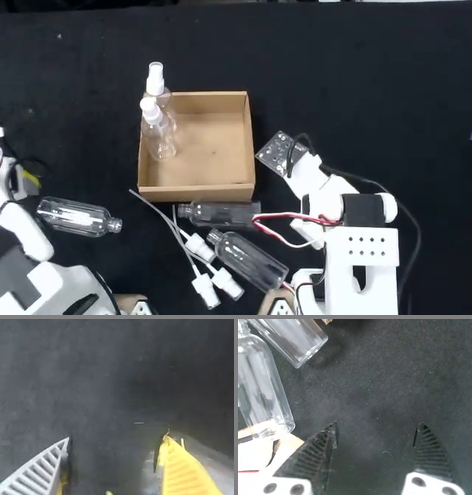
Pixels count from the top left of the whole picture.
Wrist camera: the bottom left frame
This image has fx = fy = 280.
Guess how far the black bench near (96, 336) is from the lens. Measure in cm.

I'd estimate 15 centimetres.

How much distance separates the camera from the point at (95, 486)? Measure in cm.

I'd estimate 18 centimetres.

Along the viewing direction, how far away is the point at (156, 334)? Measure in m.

About 0.15 metres.

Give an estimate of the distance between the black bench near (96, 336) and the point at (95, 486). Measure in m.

approx 0.09 metres

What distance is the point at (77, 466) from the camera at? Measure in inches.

It's about 7 inches away.

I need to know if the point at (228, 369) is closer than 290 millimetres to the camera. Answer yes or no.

yes

